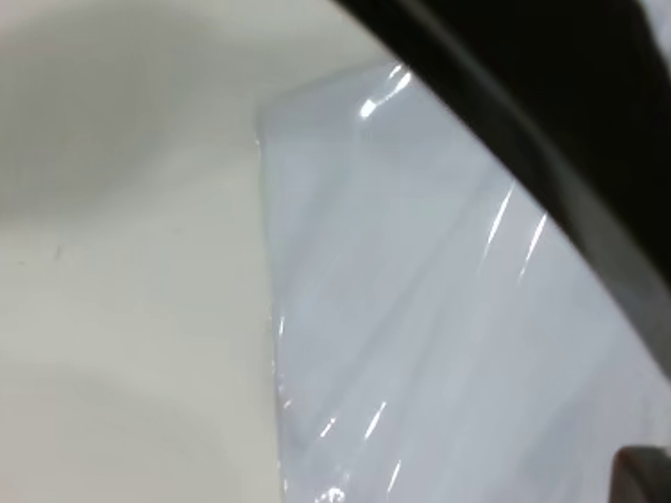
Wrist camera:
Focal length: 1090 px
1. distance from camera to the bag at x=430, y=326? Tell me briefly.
The bag at x=430, y=326 sits 31.8cm from the camera.
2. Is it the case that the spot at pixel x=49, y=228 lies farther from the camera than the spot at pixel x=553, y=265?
Yes.
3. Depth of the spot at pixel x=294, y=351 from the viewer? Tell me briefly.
From the viewpoint of this photo, the spot at pixel x=294, y=351 is 33.2cm away.
